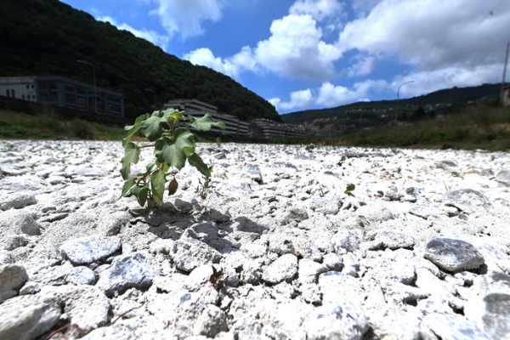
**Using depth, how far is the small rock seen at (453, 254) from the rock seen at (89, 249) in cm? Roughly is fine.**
Approximately 53 centimetres.

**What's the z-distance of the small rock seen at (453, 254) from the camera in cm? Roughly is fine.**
Approximately 41 centimetres.

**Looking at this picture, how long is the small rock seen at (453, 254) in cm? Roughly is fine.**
Approximately 9 centimetres.

